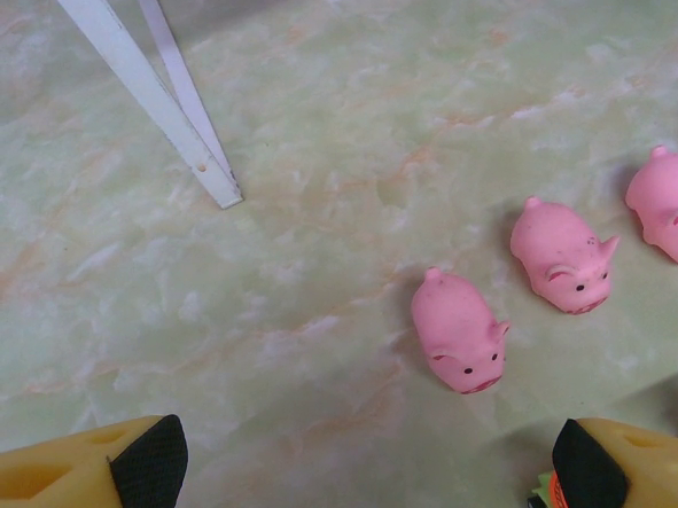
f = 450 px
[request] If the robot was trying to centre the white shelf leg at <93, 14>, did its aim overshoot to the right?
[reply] yes
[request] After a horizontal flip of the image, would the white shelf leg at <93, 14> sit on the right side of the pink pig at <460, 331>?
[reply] yes
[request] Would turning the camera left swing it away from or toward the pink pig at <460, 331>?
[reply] away from
